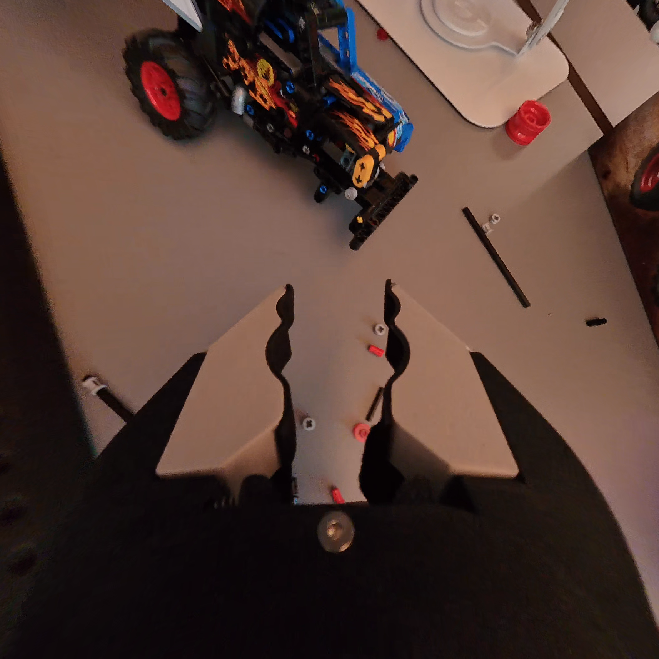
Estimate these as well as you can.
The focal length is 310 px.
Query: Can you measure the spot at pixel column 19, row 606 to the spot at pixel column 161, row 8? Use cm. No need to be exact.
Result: 39
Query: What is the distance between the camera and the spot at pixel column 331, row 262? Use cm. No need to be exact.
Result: 22
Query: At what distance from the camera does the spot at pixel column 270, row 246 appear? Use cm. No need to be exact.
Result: 22
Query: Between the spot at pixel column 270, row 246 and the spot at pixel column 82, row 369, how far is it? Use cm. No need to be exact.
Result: 13
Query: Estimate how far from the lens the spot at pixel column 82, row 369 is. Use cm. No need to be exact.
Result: 18
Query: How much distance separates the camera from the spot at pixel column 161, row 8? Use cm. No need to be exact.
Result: 24
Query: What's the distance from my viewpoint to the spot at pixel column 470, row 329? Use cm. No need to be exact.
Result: 23
